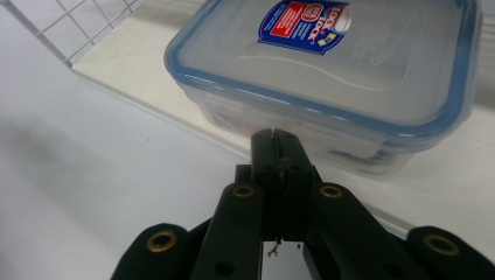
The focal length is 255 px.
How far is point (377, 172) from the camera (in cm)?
12.5
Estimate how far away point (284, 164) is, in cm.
8.0
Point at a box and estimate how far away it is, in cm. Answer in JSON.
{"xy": [327, 76], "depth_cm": 10.6}
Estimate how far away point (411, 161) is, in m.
0.129
